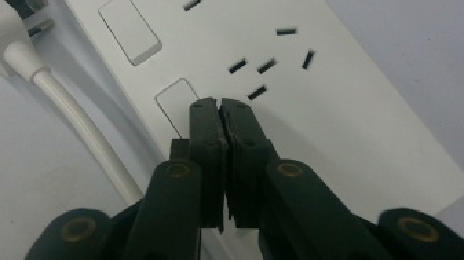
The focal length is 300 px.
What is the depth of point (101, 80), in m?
0.144
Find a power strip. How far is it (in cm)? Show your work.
Location: (207, 19)
Opposite edges: (155, 141), (325, 4)
Apparent span = sqrt((325 - 155)**2 + (141 - 4)**2) = 218 px
Actual span ~ 8.4 cm
Depth = focal length * actual span / apparent span = 300 * 8.4 / 218 = 11.6 cm
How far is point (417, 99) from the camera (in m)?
0.129
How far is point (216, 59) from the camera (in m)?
0.116
